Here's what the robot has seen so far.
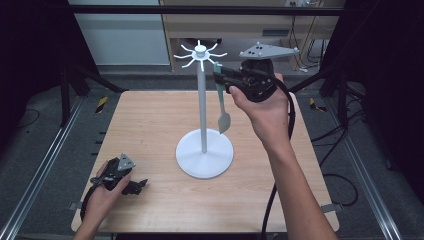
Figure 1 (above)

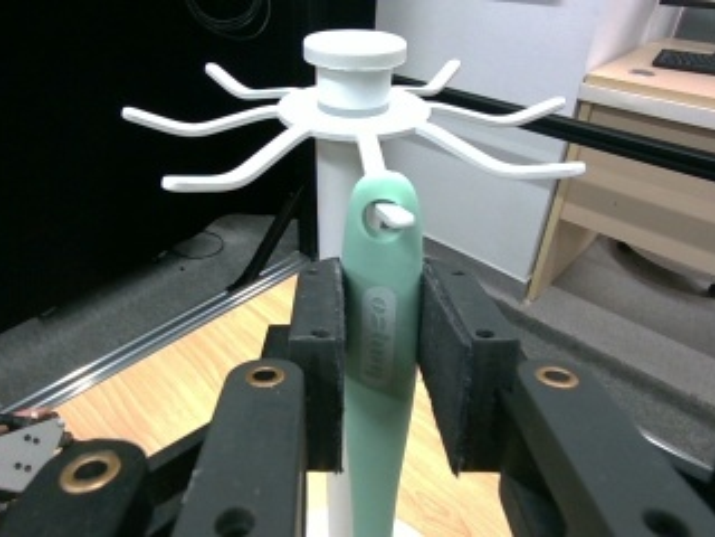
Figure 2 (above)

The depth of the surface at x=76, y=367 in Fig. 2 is 137 centimeters.
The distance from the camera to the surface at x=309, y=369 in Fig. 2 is 8 centimeters.
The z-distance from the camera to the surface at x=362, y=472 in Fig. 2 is 14 centimeters.
